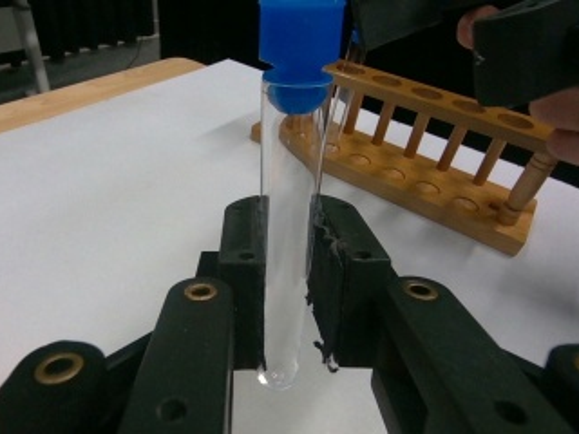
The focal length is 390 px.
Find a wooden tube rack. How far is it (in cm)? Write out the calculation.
Location: (480, 208)
Opposite edges: (405, 207), (450, 92)
Size in pixels = √((450 − 405)² + (207 − 92)²) = 123 px
Physical size ≈ 9.0 cm
Distance from the camera = focal length × physical size / size in pixels = 390 × 9.0 / 123 = 28.5 cm
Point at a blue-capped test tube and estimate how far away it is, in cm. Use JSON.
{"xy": [301, 22], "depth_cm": 5.7}
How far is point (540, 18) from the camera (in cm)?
9.1
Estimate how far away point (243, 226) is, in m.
0.09
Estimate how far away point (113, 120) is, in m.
0.38
